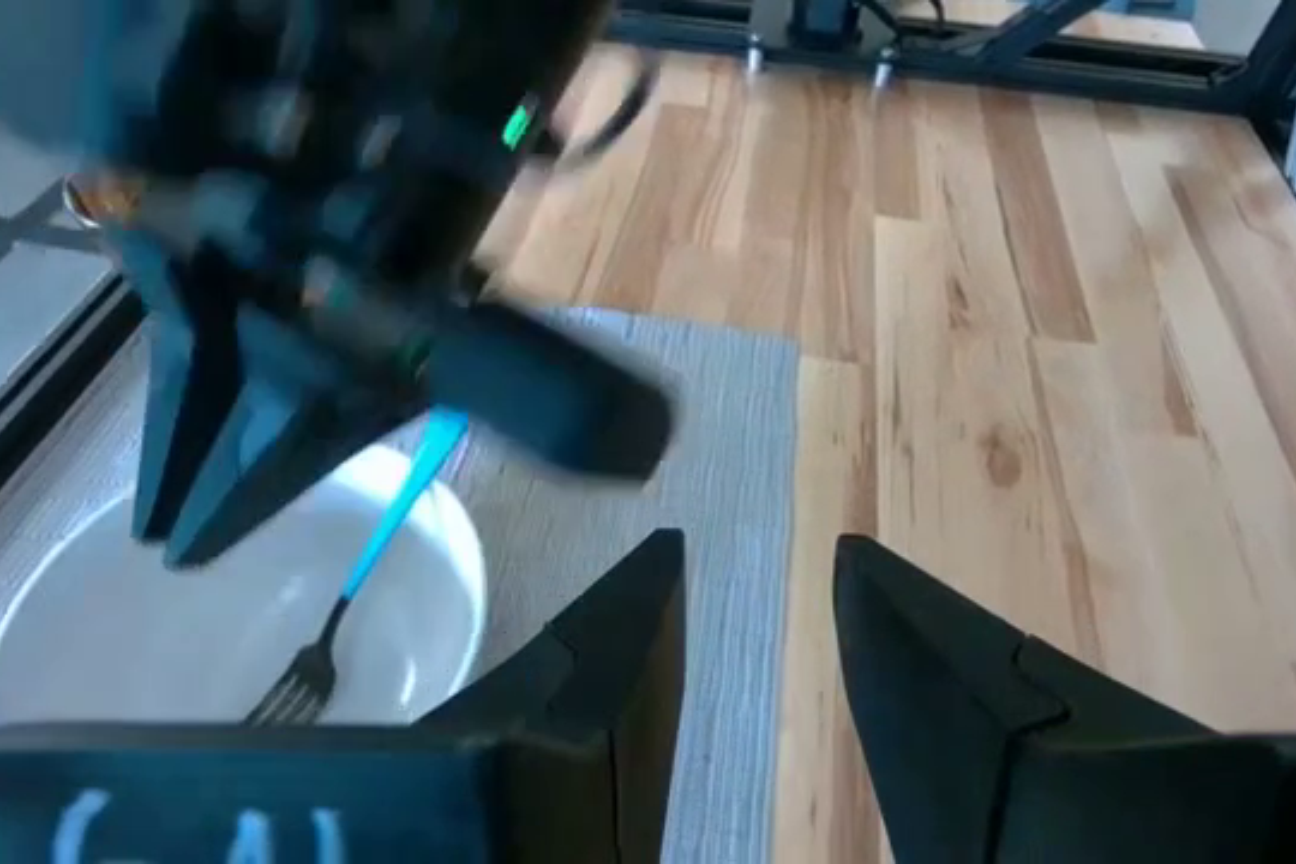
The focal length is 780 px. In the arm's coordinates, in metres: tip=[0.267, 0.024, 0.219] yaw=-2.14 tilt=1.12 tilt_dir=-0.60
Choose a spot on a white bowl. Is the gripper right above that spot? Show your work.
White bowl: at (140, 644)
Where the gripper would land: below the picture
Error right in the picture ~ -0.206 m
Error up in the picture ~ 0.079 m
Picture right, in the arm's axes = (cos(yaw), sin(yaw)) = (cos(-2.14), sin(-2.14)) = (-0.539, -0.842)
Picture up, in the arm's axes = (-sin(yaw), cos(yaw)) = (0.842, -0.539)
Move = error right * picture right + error up * picture up = -0.206 * (-0.539, -0.842) + 0.079 * (0.842, -0.539) = (0.178, 0.131) m
Target = tip + move = (0.267, 0.024) + (0.178, 0.131) = (0.445, 0.155) m
Distance to move = sqrt(0.178**2 + 0.131**2) = 0.221 m
Lined up (within 0.02 m)? 0.221 >= 0.02, so no
